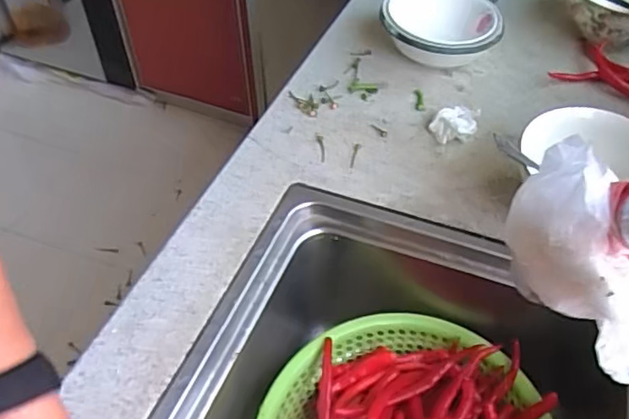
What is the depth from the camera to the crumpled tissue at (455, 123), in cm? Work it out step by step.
Edge pixels: (427, 125), (477, 125)
Real size across the line of sight: about 6.3 cm
Size in the image = 477 - 427 = 50 px
Focal length: about 590 px
Distance from the camera = focal length * real size / size in the image = 590 * 6.3 / 50 = 74.3 cm
